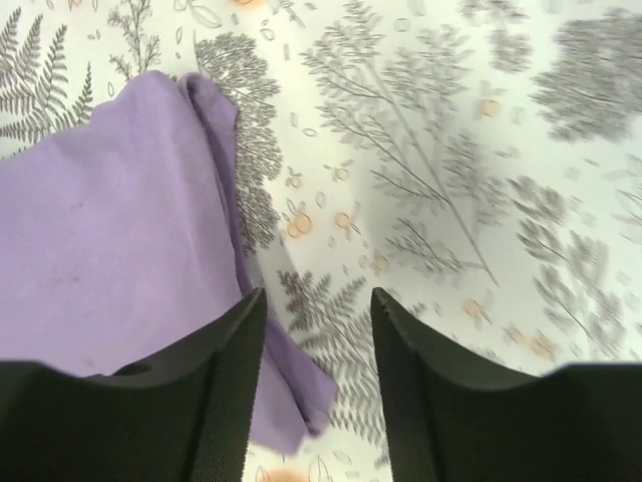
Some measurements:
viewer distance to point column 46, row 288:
25.1 centimetres
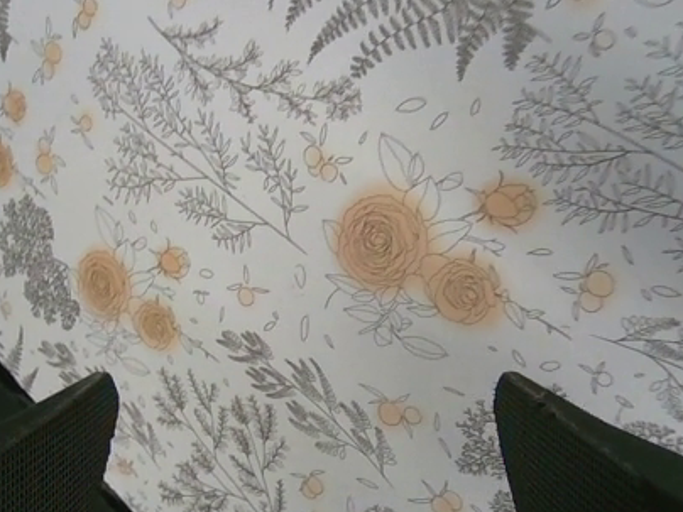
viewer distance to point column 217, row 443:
34.7 centimetres
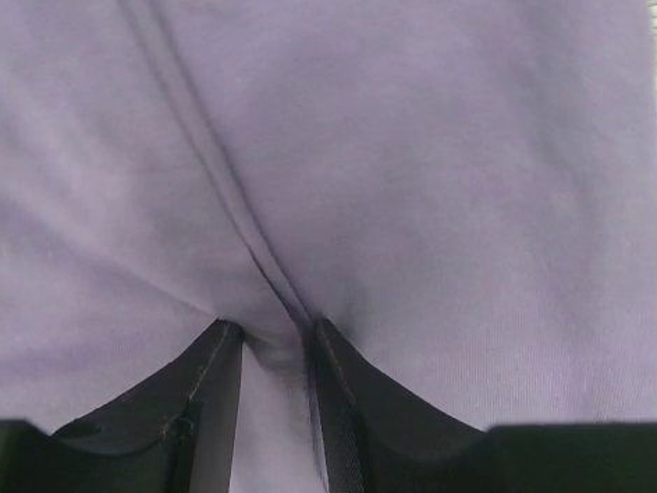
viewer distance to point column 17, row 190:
12.9 centimetres
